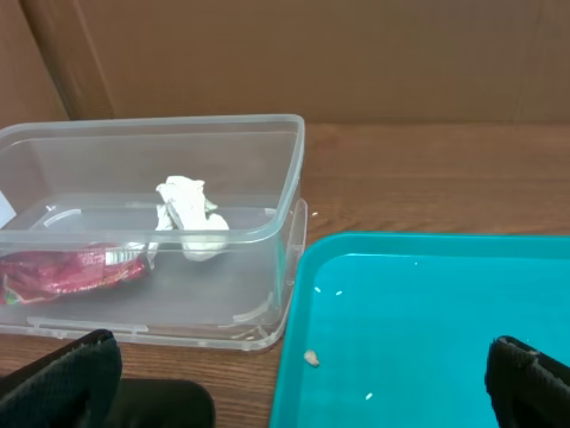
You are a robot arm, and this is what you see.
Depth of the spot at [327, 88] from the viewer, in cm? Around 58.1 cm
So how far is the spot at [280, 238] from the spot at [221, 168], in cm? Around 18.8 cm
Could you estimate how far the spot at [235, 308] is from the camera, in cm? Around 28.5 cm
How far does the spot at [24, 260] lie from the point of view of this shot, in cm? Around 27.1 cm
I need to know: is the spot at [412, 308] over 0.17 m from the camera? Yes
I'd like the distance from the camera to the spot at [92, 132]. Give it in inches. Around 15.9 in
